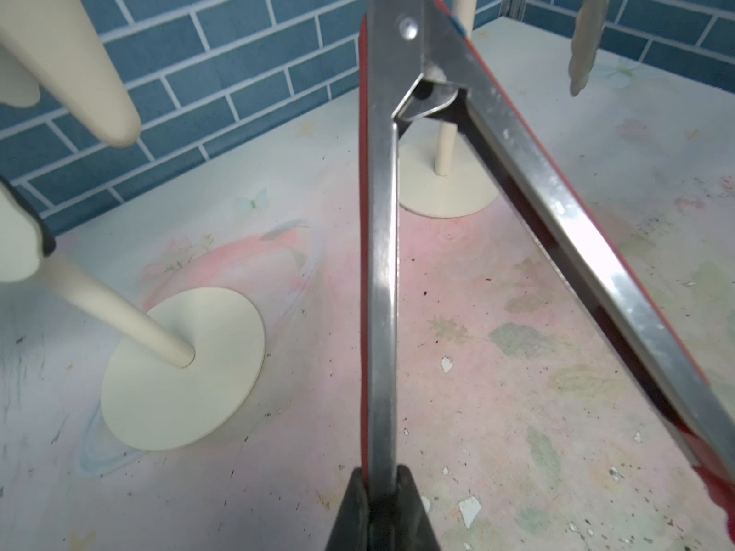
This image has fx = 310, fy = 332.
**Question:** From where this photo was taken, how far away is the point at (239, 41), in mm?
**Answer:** 416mm.

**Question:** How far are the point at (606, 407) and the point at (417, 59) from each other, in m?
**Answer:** 0.259m.

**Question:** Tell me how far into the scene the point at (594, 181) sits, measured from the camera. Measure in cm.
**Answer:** 34.6cm.

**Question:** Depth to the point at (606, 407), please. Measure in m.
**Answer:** 0.217m.

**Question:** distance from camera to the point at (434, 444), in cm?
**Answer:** 21.5cm.

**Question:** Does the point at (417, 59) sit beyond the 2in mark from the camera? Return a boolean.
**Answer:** True

